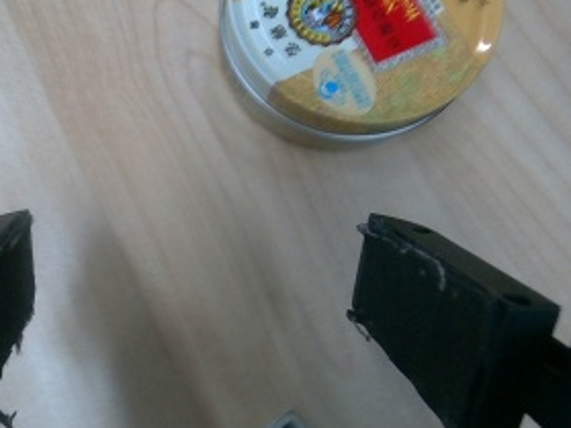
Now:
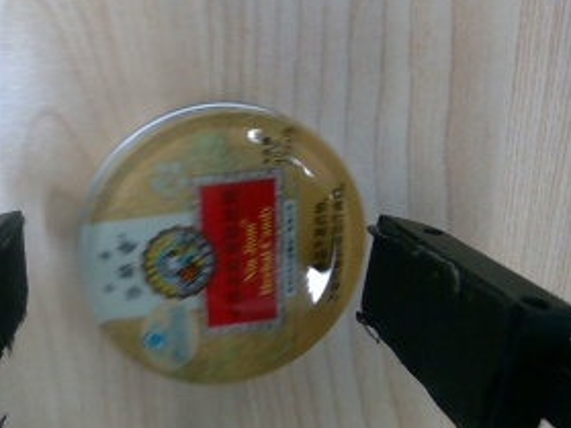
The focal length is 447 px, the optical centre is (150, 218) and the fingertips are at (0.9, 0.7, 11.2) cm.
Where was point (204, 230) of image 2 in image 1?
out of view
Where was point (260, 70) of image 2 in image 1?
out of view
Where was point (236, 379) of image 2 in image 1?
[431, 108]
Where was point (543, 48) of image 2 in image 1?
out of view
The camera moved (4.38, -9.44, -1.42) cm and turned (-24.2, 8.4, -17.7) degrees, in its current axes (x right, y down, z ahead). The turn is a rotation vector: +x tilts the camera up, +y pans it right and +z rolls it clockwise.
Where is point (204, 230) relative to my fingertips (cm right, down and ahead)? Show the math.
Match in image 1: out of view, so can't triangulate
Depth ≈ 10.5 cm
Right of the camera = (x − centre x) × depth / focal length = (204 − 150) × 10.5 / 447 = 1.3 cm
Down from the camera = (y − centre y) × depth / focal length = (230 − 218) × 10.5 / 447 = 0.3 cm
Offset = (right, down, depth) − fingertips = (1.3, 0.3, 10.5) − (0.9, 0.7, 11.2) = (0.4, -0.4, -0.7) cm
Would the fingertips close on that exact spot? yes
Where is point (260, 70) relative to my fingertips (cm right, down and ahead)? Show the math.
Match in image 1: out of view, so can't triangulate
Depth ≈ 11.9 cm
Right of the camera = (x − centre x) × depth / focal length = (260 − 150) × 11.9 / 447 = 2.9 cm
Down from the camera = (y − centre y) × depth / focal length = (70 − 218) × 11.9 / 447 = -3.9 cm
Offset = (right, down, depth) − fingertips = (2.9, -3.9, 11.9) − (0.9, 0.7, 11.2) = (2.0, -4.6, 0.7) cm
Would the fingertips close on that exact spot? no
